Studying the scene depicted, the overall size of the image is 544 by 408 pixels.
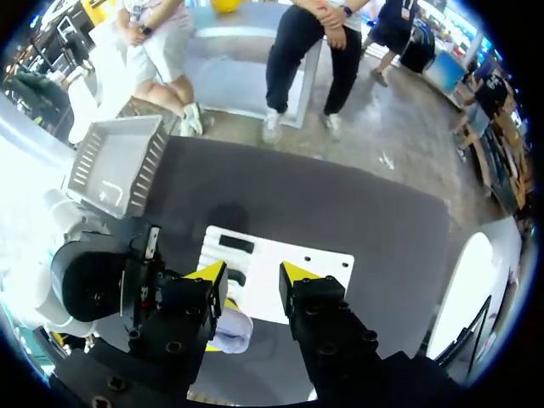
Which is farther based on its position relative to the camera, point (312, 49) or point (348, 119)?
point (348, 119)

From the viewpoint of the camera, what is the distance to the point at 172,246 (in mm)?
329

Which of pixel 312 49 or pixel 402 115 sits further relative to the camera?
pixel 402 115

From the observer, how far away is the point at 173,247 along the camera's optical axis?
329mm

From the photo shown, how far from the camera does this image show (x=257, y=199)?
34.6 cm

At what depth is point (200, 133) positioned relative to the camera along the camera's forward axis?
1.23 meters

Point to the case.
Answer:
(234, 329)

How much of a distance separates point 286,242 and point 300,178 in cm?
13.0

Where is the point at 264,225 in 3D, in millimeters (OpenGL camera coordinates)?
(6, -50, -333)

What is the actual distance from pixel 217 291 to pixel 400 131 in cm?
175.9

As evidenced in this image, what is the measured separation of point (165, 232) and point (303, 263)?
0.28 metres

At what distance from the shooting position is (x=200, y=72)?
1365mm

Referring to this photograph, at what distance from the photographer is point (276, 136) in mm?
1128

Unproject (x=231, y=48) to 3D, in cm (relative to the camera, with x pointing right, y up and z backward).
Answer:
(-33.6, 169.2, -146.6)

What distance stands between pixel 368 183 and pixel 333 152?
2.917 feet

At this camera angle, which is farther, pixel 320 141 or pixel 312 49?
pixel 320 141

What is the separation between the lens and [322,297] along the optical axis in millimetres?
73

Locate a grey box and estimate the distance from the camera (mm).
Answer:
[120, 167], 386 mm

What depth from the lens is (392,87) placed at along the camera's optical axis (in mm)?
1275
